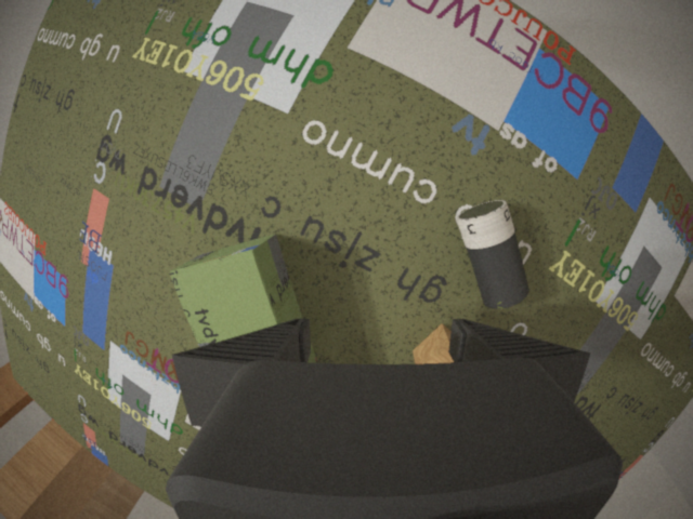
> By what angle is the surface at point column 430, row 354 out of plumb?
about 1 degree
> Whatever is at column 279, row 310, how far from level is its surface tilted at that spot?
about 89 degrees
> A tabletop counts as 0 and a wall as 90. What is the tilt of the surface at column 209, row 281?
about 0 degrees
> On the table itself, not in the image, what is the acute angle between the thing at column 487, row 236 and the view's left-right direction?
about 66 degrees
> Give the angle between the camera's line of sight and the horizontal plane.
about 73 degrees
